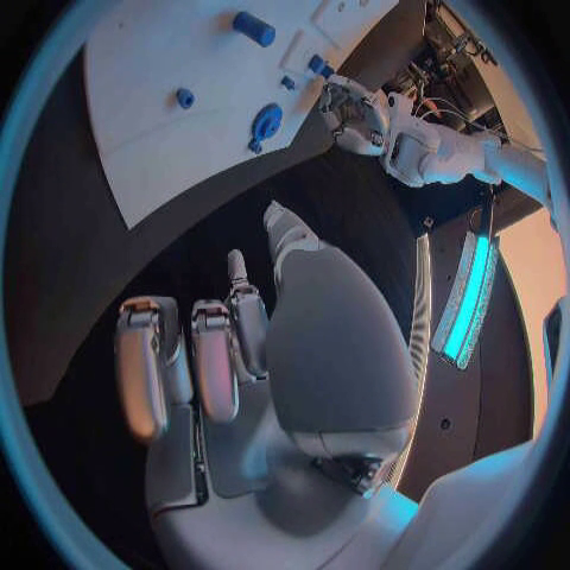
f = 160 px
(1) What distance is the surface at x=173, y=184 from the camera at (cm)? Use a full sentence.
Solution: Along the camera's viewing axis, the surface at x=173, y=184 is 18 cm out.
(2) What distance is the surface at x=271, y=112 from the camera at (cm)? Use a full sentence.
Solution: Along the camera's viewing axis, the surface at x=271, y=112 is 20 cm out.
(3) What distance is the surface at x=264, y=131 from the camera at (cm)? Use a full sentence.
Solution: Along the camera's viewing axis, the surface at x=264, y=131 is 22 cm out.
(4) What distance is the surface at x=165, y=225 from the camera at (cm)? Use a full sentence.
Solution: Along the camera's viewing axis, the surface at x=165, y=225 is 24 cm out.
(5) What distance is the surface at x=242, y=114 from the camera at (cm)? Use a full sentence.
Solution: Along the camera's viewing axis, the surface at x=242, y=114 is 18 cm out.
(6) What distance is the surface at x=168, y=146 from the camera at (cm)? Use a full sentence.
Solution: Along the camera's viewing axis, the surface at x=168, y=146 is 13 cm out.
